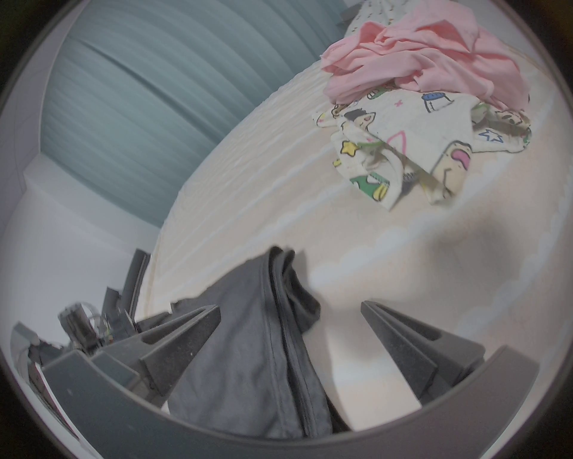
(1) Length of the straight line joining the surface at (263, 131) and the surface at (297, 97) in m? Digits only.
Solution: 0.166
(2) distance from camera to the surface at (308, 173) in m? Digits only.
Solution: 0.195
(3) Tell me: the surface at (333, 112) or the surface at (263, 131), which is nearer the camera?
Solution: surface at (333, 112)
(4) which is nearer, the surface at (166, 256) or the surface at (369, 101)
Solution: surface at (369, 101)
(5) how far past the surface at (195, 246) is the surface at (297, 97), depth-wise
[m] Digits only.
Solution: 0.064
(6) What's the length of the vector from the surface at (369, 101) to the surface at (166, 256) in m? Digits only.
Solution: 0.718
